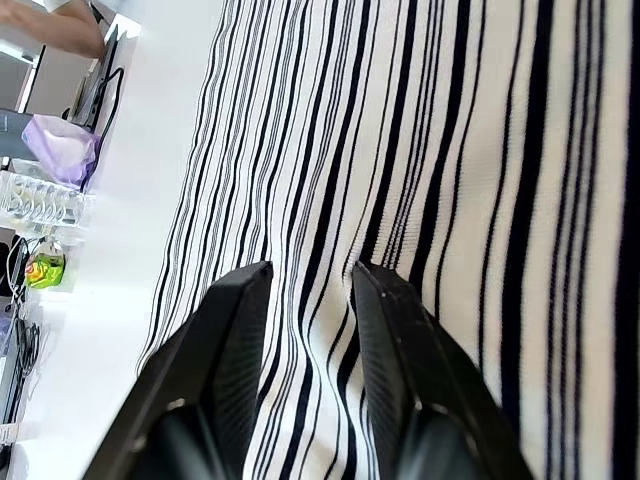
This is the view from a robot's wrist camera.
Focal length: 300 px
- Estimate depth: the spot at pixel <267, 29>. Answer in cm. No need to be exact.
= 19
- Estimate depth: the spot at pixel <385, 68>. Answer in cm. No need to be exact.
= 12
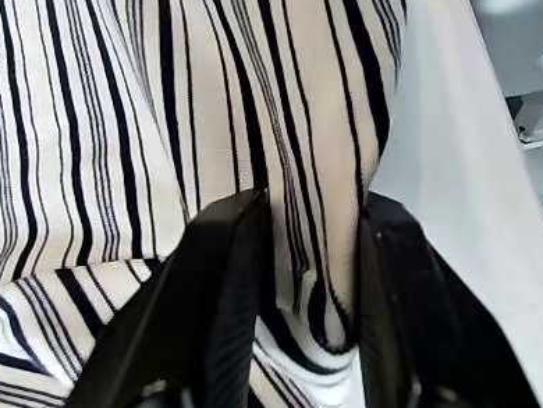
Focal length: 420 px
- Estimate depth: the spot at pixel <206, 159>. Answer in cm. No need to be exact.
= 11
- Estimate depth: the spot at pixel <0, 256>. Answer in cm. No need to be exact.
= 13
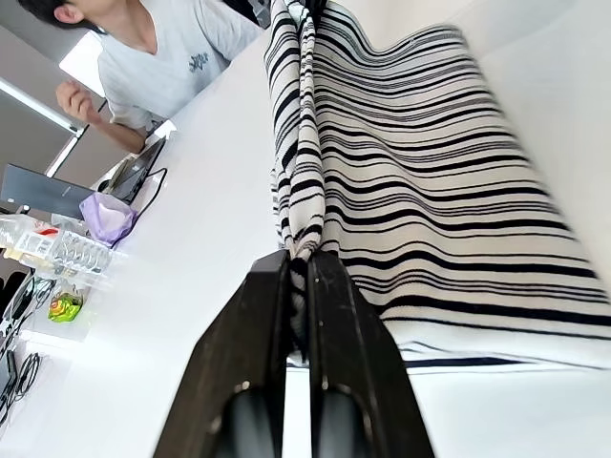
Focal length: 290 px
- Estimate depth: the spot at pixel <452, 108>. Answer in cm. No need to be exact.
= 19
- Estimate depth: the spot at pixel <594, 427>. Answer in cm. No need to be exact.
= 10
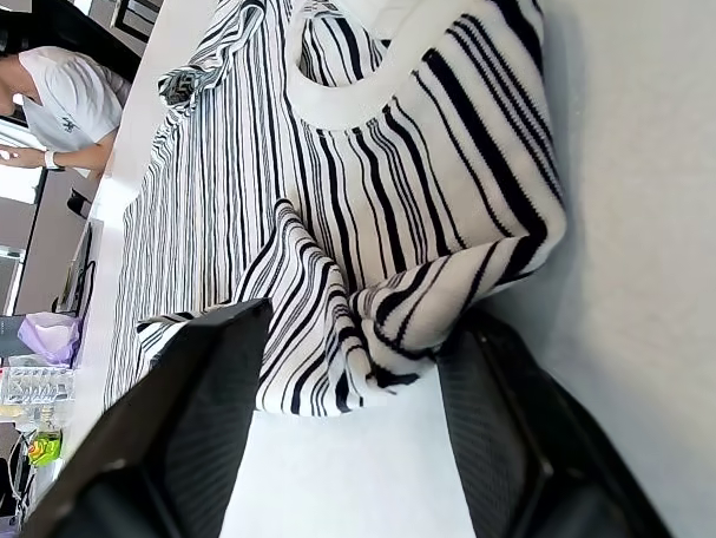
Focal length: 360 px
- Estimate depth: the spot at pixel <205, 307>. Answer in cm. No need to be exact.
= 22
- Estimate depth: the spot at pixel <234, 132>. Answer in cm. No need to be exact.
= 24
